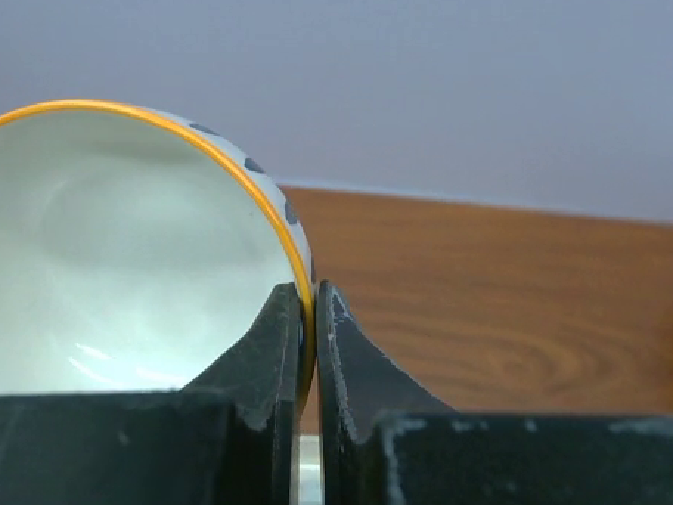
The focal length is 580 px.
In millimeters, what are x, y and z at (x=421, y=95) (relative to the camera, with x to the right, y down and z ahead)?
(65, -120, 441)

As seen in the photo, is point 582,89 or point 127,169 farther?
point 582,89

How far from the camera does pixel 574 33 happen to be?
387mm

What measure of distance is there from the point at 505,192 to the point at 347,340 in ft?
1.49

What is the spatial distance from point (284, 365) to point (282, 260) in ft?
0.23

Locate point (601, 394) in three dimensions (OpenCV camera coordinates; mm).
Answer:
(198, 106, 445)

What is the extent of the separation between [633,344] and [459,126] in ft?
0.73

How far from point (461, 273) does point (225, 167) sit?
0.39 metres

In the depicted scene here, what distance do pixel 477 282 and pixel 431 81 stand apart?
17.0cm

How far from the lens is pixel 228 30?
15.85 inches

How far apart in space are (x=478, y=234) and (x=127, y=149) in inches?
15.94

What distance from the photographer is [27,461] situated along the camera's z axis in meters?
0.03

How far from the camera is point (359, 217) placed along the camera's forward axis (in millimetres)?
517

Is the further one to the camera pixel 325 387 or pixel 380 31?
pixel 380 31

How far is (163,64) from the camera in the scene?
1.416 ft

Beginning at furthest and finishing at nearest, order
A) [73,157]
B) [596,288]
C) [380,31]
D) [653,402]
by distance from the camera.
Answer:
[596,288] → [653,402] → [380,31] → [73,157]

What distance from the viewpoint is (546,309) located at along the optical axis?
0.48 metres

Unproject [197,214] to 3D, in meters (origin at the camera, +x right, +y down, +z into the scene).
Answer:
(-0.041, -0.011, 0.168)

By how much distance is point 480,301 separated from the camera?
0.48m

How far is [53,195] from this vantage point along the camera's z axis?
0.533ft

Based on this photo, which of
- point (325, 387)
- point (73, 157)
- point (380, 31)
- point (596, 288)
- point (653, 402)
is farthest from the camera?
point (596, 288)

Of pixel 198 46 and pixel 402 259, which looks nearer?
pixel 198 46

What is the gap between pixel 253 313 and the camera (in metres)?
0.17
